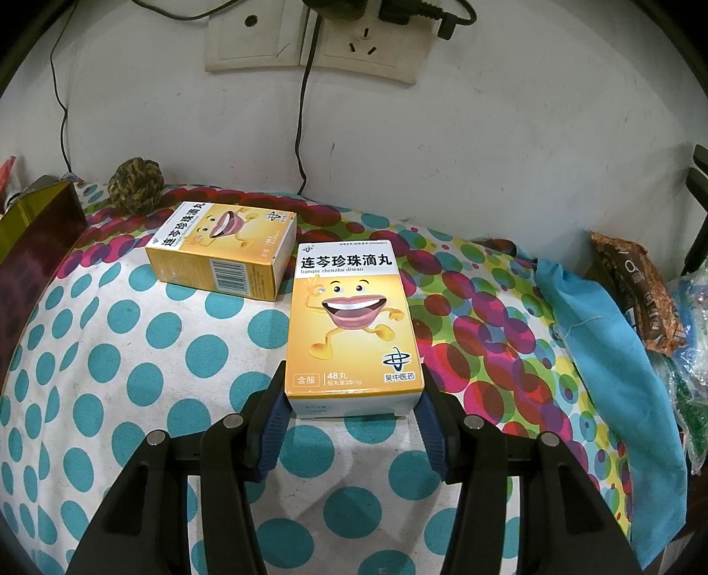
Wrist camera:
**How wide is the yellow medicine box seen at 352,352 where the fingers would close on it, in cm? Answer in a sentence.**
For the yellow medicine box seen at 352,352, the width is 5.0 cm.

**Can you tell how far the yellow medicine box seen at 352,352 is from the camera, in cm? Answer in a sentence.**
The range from the camera to the yellow medicine box seen at 352,352 is 10.3 cm.

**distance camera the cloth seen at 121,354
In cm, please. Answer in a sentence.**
The cloth seen at 121,354 appears at a camera distance of 10.9 cm.

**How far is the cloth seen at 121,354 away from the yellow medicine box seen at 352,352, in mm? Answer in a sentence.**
Between the cloth seen at 121,354 and the yellow medicine box seen at 352,352, the distance is 130 mm.

